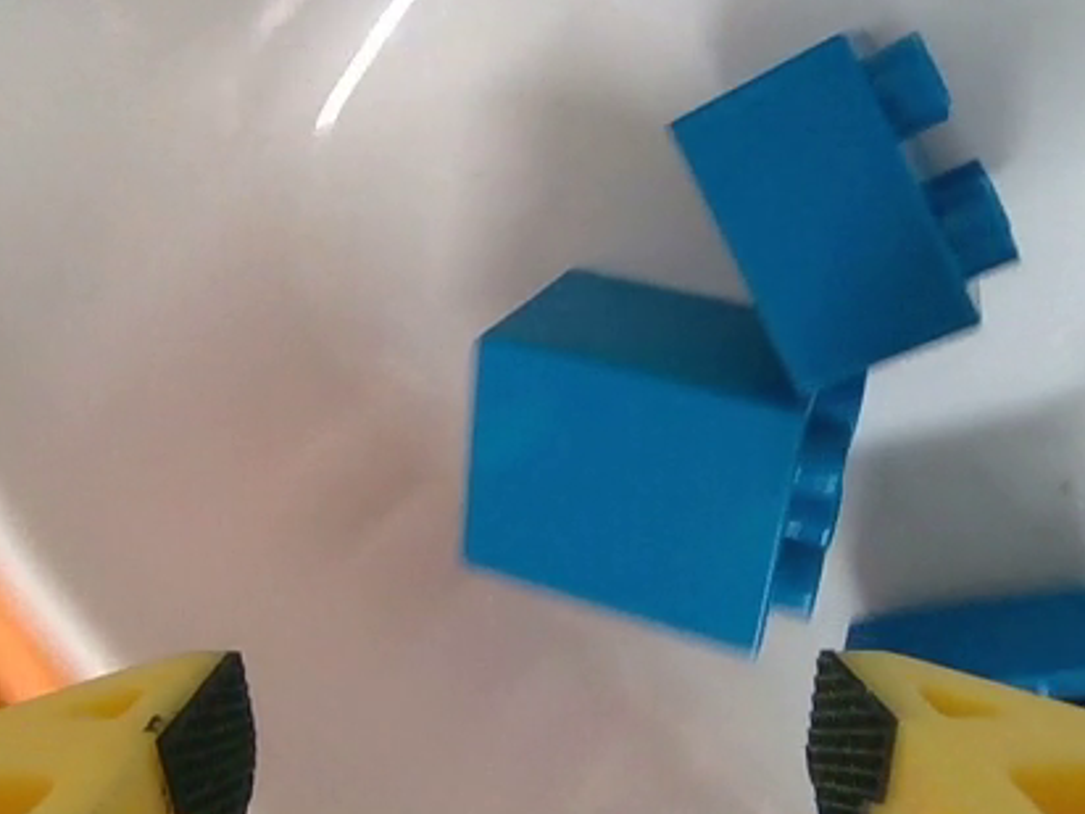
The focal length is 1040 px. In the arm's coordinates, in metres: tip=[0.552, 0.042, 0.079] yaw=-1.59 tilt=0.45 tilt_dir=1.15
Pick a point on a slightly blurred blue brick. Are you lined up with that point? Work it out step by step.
Slightly blurred blue brick: at (646, 462)
Going straight down, the gripper lands at: (643, 544)
Error right in the picture ≈ 0.001 m
Error up in the picture ≈ 0.011 m
Picture right, in the arm's axes = (cos(yaw), sin(yaw)) = (cos(-1.59), sin(-1.59)) = (-0.019, -1.000)
Picture up, in the arm's axes = (-sin(yaw), cos(yaw)) = (1.000, -0.019)
Move = error right × picture right + error up × picture up = 0.001 × (-0.019, -1.000) + 0.011 × (1.000, -0.019) = (0.011, -0.001) m
New position = tip + move = (0.552, 0.042) + (0.011, -0.001) = (0.563, 0.041) m
Length of the move = √(0.011² + (-0.001)²) = 0.011 m
Lined up (within 0.02 m)? 0.011 < 0.02, so yes
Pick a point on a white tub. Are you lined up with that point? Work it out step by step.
White tub: at (56, 117)
Going straight down, the gripper lands at: (643, 544)
Error right in the picture ≈ -0.060 m
Error up in the picture ≈ 0.049 m
Picture right, in the arm's axes = (cos(yaw), sin(yaw)) = (cos(-1.59), sin(-1.59)) = (-0.019, -1.000)
Picture up, in the arm's axes = (-sin(yaw), cos(yaw)) = (1.000, -0.019)
Move = error right × picture right + error up × picture up = -0.060 × (-0.019, -1.000) + 0.049 × (1.000, -0.019) = (0.050, 0.059) m
New position = tip + move = (0.552, 0.042) + (0.050, 0.059) = (0.602, 0.101) m
Length of the move = √(0.050² + 0.059²) = 0.077 m
Lined up (within 0.02 m)? 0.077 ≥ 0.02, so no
